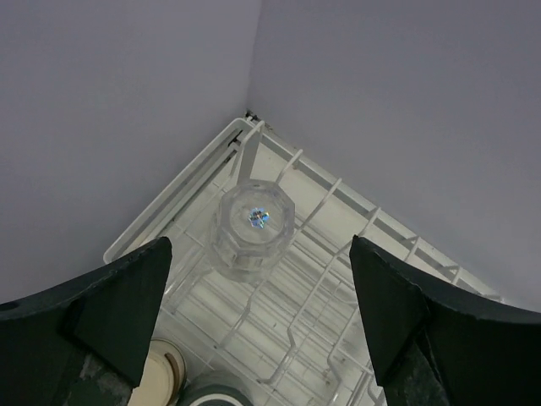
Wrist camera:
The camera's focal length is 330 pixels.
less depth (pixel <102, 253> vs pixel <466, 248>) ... pixel <102, 253>
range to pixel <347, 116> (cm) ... 43.7
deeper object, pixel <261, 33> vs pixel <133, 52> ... pixel <261, 33>
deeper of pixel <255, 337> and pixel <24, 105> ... pixel <255, 337>
